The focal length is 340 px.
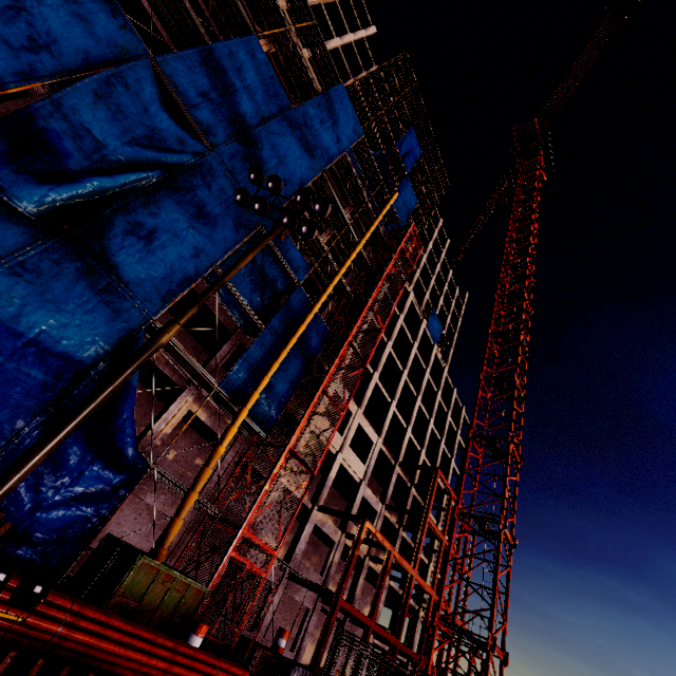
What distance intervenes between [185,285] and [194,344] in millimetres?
7281

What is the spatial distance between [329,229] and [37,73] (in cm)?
1754

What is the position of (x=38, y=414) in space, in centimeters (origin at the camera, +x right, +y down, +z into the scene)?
(-930, 238, 1049)

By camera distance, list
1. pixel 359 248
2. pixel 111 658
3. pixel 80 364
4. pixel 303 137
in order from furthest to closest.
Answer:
pixel 359 248 > pixel 303 137 > pixel 80 364 > pixel 111 658

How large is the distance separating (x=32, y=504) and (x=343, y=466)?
18.7 m

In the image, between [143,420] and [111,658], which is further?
[143,420]

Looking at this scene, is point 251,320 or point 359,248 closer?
point 251,320

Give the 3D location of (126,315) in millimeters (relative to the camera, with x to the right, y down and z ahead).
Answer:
(-7964, -854, 12711)

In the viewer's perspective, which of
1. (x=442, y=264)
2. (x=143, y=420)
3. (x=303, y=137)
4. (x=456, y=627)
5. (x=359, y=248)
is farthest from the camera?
(x=442, y=264)

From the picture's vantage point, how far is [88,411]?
6410 mm

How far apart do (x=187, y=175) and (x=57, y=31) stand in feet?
18.7

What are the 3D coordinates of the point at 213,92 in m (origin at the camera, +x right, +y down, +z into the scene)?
(-6.15, -12.17, 16.75)

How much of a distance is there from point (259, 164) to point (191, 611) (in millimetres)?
20157

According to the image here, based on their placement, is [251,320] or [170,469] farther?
[251,320]

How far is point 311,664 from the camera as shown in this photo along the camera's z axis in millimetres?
16000

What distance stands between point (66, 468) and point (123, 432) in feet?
5.82

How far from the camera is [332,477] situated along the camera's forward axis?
936 inches

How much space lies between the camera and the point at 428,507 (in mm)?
27000

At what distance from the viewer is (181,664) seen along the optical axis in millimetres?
7613

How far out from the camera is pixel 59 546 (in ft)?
34.6

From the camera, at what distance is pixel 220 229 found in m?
16.3

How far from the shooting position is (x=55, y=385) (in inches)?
429

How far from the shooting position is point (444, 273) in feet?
201
